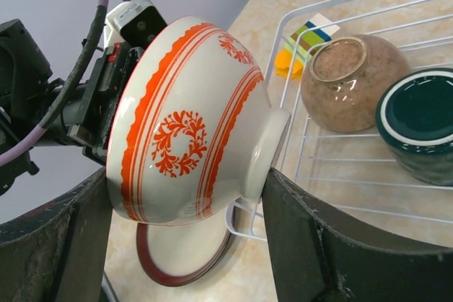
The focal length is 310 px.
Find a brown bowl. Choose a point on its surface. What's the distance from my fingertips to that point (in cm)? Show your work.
Where the fingertips would meet: pixel (190, 174), depth ≈ 14.9 cm
Brown bowl: pixel (358, 64), depth ≈ 34.4 cm
Ahead = object depth - fingertip depth = 34.4 - 14.9 = 19.5 cm
Right of the fingertips ≈ 18.2 cm
Down from the fingertips ≈ -9.4 cm
Straight-line distance = sqrt(ahead^2 + right^2 + down^2) = sqrt(19.5^2 + 18.2^2 + (-9.4)^2) = 28.3 cm
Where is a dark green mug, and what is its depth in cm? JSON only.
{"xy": [439, 117], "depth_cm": 25.0}
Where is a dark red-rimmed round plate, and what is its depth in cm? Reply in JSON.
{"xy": [179, 251], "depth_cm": 48.5}
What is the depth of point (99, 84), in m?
0.244
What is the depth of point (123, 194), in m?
0.130
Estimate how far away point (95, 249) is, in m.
0.112
